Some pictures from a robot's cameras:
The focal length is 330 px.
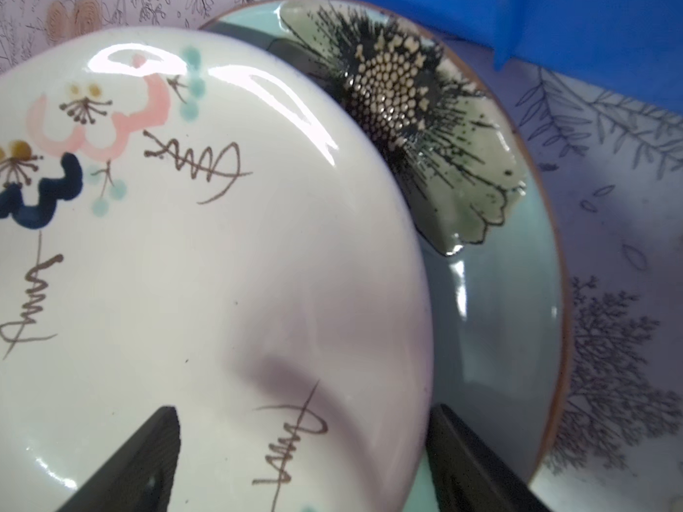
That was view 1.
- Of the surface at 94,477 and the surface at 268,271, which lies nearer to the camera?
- the surface at 94,477
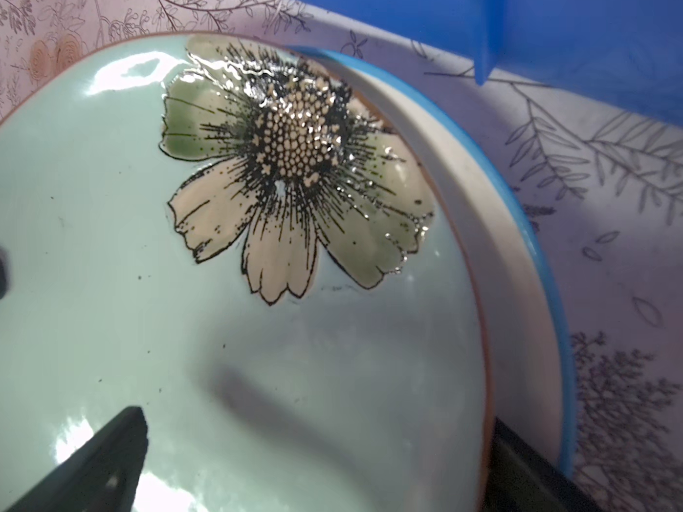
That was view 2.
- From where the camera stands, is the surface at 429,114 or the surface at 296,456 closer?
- the surface at 429,114
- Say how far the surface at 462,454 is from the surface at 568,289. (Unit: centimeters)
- approximately 5.3 centimetres
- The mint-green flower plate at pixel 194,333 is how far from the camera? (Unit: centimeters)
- approximately 11.8 centimetres
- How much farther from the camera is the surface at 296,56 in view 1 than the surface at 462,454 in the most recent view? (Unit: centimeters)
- 2.7 centimetres
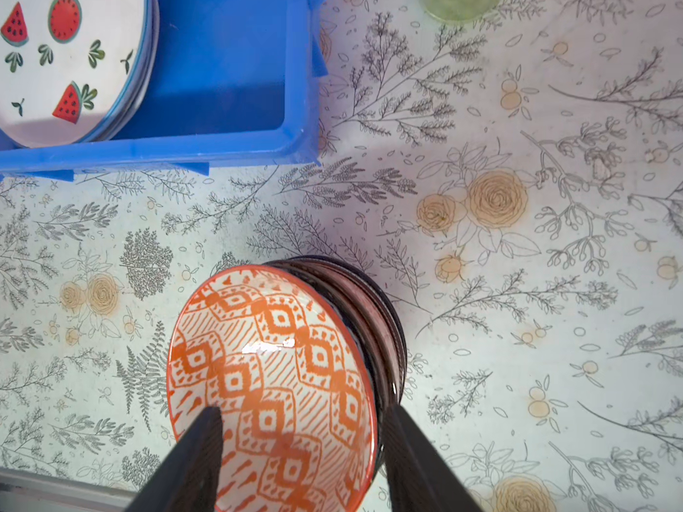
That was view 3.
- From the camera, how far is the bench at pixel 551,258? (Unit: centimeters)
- approximately 24.6 centimetres
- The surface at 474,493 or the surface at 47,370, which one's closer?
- the surface at 474,493
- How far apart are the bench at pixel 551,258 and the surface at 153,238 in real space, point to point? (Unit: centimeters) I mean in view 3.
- approximately 32.5 centimetres
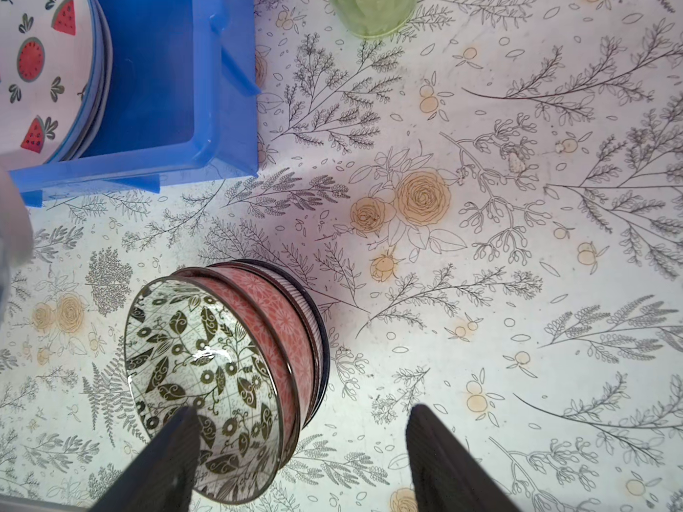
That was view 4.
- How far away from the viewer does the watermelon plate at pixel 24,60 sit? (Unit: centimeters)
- approximately 28.0 centimetres
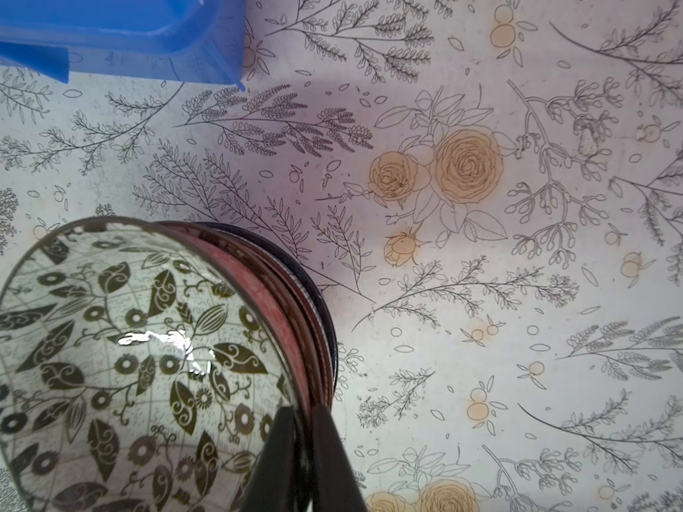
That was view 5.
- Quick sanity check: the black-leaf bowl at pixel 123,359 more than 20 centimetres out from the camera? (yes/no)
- no
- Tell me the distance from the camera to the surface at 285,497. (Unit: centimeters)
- approximately 6.5 centimetres
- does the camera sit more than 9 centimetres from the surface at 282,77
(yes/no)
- yes
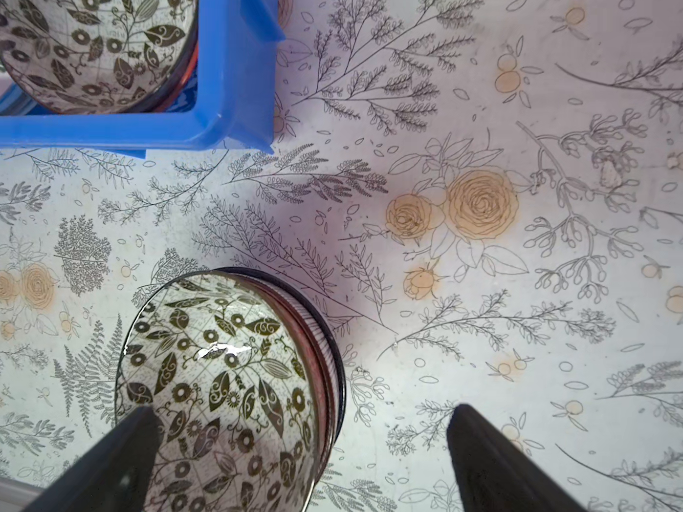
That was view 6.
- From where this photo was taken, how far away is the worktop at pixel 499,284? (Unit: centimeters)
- approximately 20.9 centimetres
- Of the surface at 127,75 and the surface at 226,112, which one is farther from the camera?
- the surface at 127,75
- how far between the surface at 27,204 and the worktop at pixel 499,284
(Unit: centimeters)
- approximately 37.5 centimetres
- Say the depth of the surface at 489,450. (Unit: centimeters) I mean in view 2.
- approximately 8.7 centimetres
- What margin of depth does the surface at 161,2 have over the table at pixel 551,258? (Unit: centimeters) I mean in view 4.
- approximately 4.8 centimetres
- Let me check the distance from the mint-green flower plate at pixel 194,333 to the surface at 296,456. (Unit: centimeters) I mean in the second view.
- approximately 5.3 centimetres
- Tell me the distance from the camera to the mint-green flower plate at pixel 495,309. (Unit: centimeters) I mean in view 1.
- approximately 9.9 centimetres
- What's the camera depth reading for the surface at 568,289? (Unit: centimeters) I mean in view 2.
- approximately 10.3 centimetres
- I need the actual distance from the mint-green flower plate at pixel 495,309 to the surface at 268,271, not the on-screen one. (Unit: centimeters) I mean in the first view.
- approximately 7.0 centimetres
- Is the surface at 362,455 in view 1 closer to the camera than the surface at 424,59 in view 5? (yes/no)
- yes
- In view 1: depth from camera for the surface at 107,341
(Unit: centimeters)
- approximately 12.4 centimetres
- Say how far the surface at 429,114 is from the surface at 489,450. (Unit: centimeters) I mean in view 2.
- approximately 8.0 centimetres
